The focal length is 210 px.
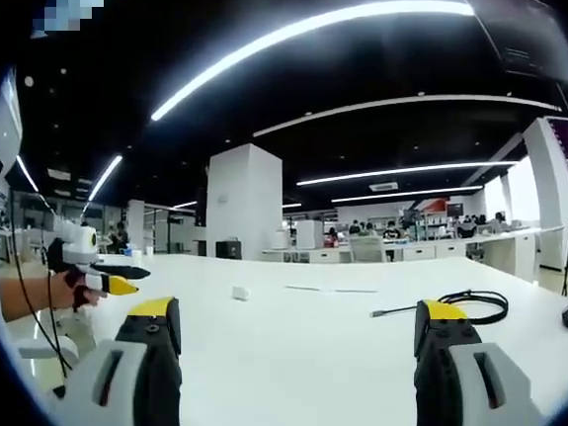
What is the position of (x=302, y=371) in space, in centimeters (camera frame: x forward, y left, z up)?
(19.6, -1.9, -18.9)

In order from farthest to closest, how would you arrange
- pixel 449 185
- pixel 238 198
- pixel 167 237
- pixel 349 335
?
pixel 167 237, pixel 449 185, pixel 238 198, pixel 349 335

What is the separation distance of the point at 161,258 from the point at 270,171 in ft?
9.74

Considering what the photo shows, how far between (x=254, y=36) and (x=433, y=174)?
538.4 centimetres

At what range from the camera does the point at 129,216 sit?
5305 mm

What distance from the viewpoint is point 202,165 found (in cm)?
442.8

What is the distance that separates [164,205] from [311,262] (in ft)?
17.93

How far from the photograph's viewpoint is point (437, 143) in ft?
10.92

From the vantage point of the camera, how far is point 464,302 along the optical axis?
0.28 metres

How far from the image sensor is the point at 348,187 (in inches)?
208.41

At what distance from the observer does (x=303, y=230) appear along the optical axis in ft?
9.59

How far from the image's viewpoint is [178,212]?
5.66 metres

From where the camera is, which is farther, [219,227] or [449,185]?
[449,185]

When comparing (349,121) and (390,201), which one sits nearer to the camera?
(349,121)

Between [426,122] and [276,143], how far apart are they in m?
2.86

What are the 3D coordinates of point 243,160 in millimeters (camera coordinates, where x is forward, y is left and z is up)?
(3613, 731, 936)

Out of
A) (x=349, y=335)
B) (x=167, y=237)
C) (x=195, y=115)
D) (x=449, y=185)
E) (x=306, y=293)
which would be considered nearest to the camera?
(x=349, y=335)

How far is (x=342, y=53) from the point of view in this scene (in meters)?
1.77

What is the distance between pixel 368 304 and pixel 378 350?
217 millimetres

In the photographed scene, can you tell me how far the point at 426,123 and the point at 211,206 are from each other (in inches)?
167.32

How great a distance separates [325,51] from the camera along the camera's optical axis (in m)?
1.76

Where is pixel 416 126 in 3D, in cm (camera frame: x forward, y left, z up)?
(293.3, -233.6, 156.5)

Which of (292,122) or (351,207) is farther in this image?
(351,207)
